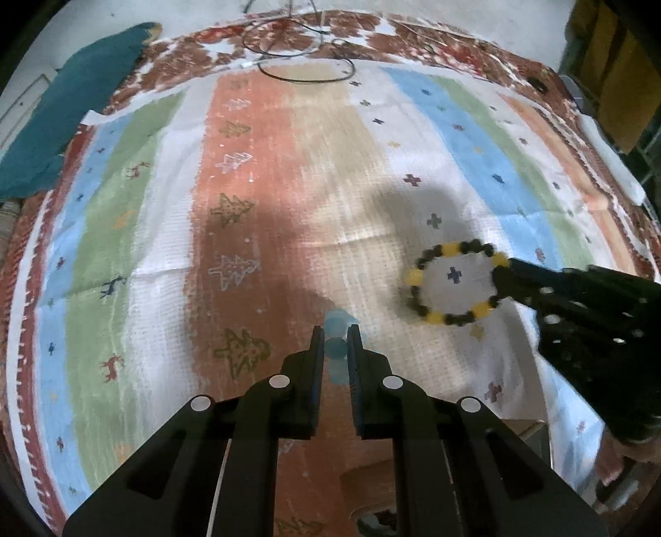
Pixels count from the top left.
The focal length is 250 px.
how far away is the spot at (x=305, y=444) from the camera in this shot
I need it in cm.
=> 15 centimeters
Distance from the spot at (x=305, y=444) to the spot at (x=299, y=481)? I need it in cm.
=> 3 centimeters
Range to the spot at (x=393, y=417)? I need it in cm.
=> 6 centimeters
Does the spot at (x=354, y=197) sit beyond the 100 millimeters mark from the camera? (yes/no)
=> yes
